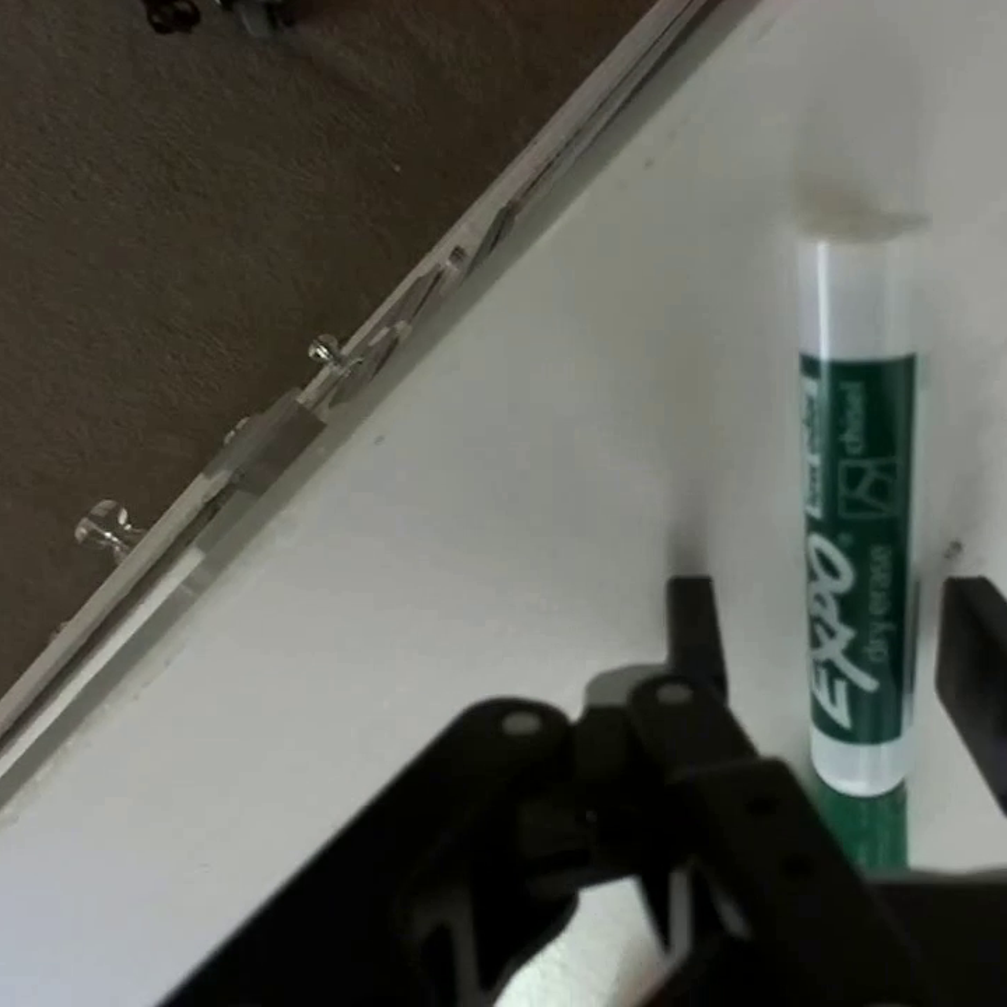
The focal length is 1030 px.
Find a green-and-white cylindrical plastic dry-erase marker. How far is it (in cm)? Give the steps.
Position in the image: (856, 361)
Edge pixels: (804, 511), (915, 508)
Apparent span = sqrt((915 - 804)**2 + (511 - 508)**2) = 111 px
True span ~ 1.6 cm
Depth = focal length * true span / apparent span = 1030 * 1.6 / 111 = 14.8 cm
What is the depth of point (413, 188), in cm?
119.7
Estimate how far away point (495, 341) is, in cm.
15.2
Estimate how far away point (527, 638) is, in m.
0.174
